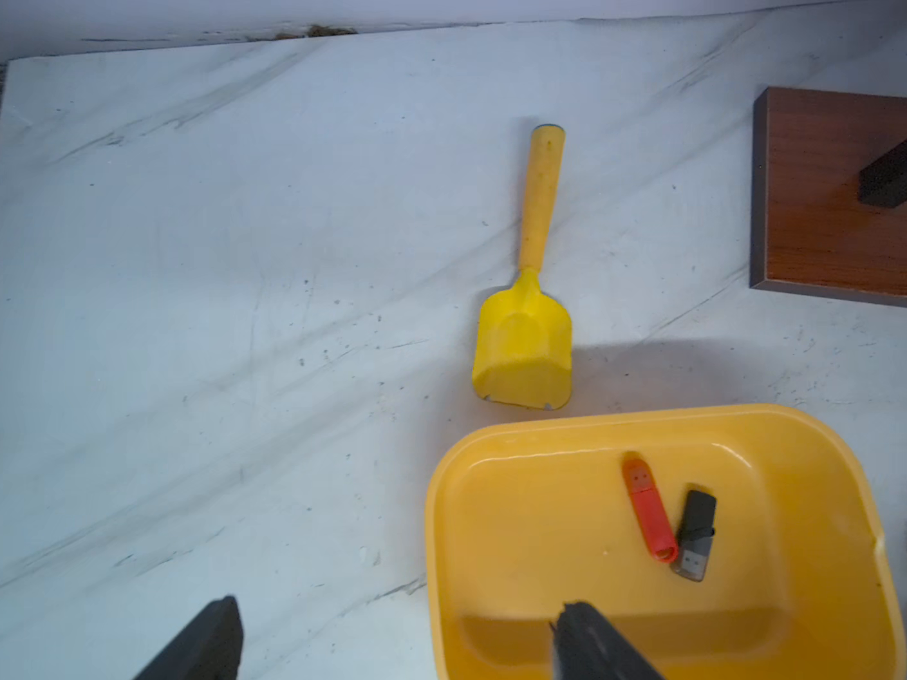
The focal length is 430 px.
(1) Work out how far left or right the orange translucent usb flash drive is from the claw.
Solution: right by 16 centimeters
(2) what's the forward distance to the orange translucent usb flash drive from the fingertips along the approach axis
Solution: around 17 centimeters
